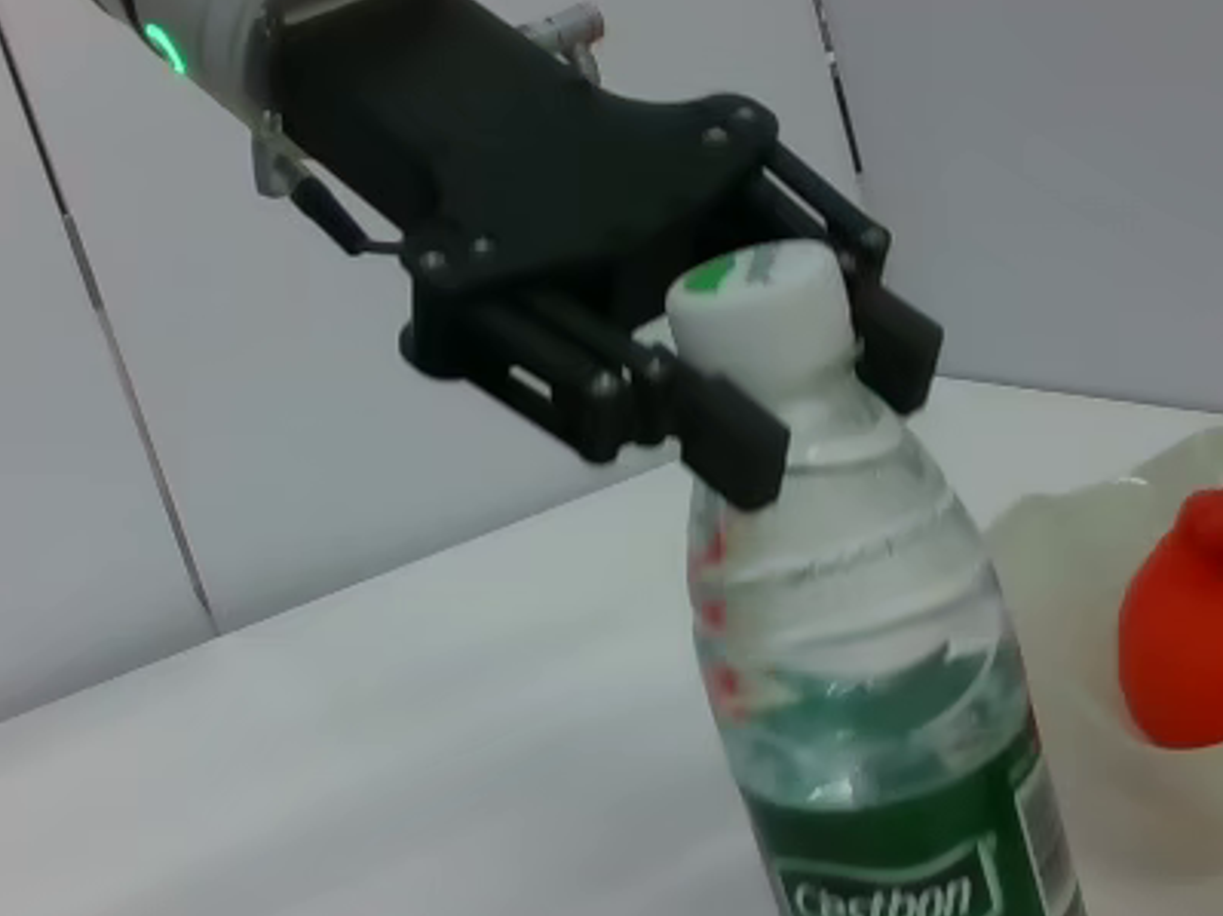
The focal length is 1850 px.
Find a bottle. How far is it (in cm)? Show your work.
Position in the image: (856, 641)
Edges: (724, 744), (1018, 657)
Span in the image = sqrt((1018 - 724)^2 + (744 - 657)^2) = 307 px
Real span ≈ 6.0 cm
Depth = focal length * real span / span in the image = 1850 * 6.0 / 307 = 36.2 cm
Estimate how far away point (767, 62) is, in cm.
101.2
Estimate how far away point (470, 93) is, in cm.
38.4
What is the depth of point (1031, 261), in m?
0.908
